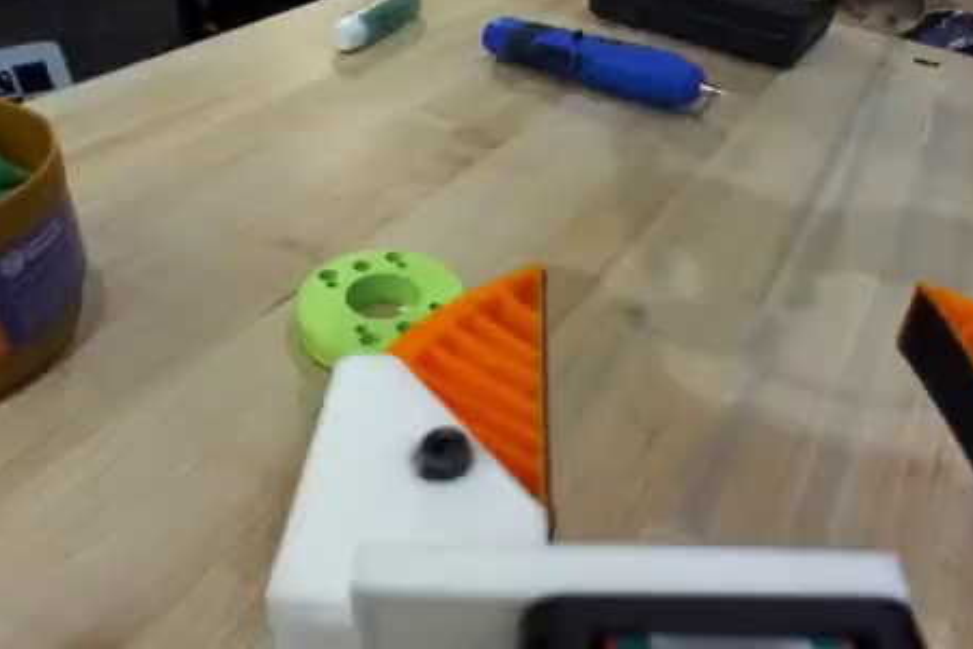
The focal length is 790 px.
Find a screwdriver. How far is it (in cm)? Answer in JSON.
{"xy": [641, 74], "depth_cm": 65.8}
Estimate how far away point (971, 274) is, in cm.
51.8
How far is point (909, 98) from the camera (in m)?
0.754
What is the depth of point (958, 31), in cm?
136.5
